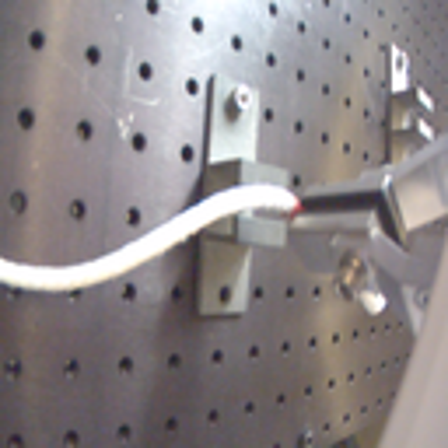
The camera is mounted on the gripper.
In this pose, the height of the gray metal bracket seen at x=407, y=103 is 3 cm.
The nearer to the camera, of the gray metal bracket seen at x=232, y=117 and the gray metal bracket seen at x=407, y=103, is the gray metal bracket seen at x=232, y=117.
